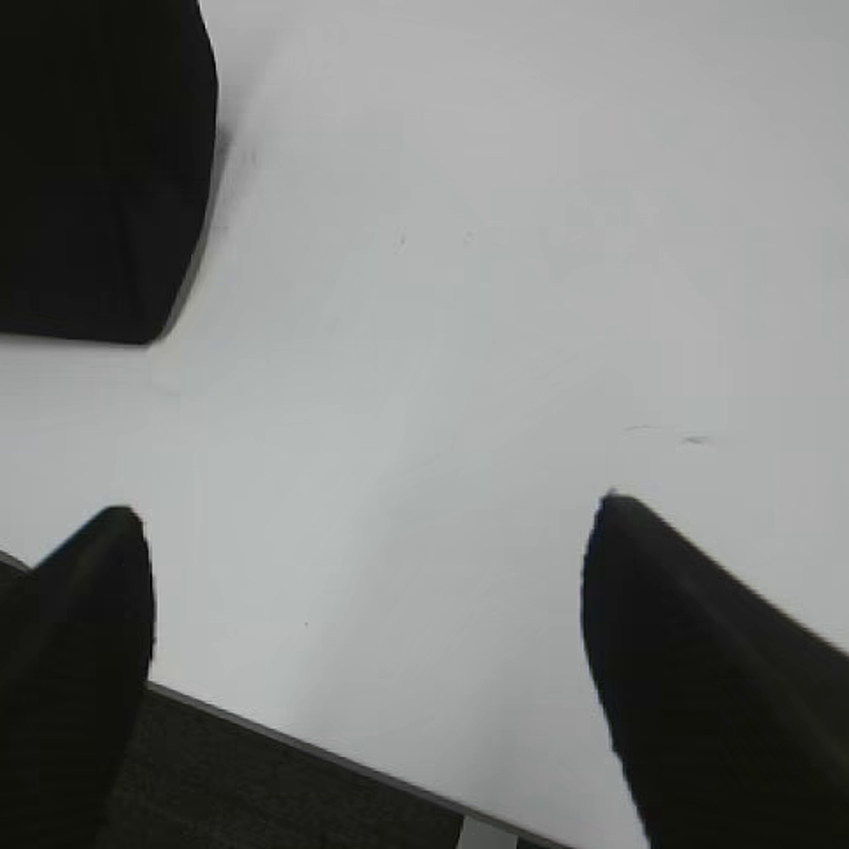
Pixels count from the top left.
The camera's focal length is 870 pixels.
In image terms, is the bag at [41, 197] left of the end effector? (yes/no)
Yes
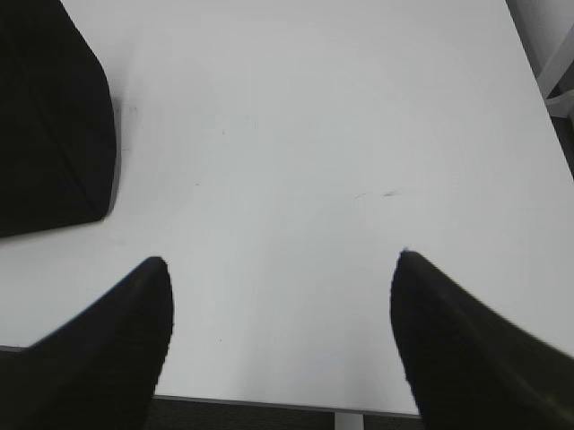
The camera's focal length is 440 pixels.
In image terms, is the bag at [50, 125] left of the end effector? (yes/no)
Yes
